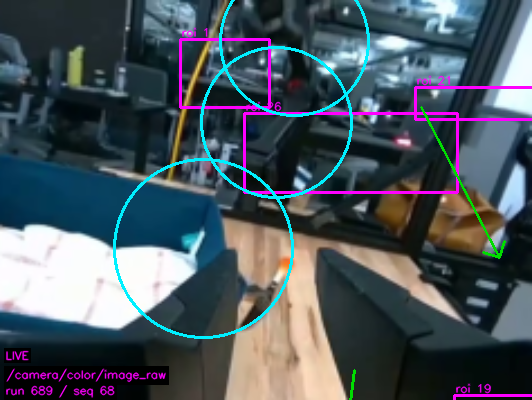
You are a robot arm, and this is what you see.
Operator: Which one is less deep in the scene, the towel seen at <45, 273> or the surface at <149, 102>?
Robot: The nearer one is the towel seen at <45, 273>.
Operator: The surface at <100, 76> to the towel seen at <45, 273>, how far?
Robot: It's about 2.80 m.
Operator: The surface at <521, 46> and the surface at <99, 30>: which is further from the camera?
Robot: The surface at <521, 46> is further away.
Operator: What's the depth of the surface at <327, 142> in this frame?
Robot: Depth: 1.37 m.
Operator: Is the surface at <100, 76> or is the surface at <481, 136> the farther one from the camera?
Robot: The surface at <100, 76> is the farther one.
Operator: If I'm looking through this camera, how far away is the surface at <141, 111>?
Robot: It's 2.35 m away.
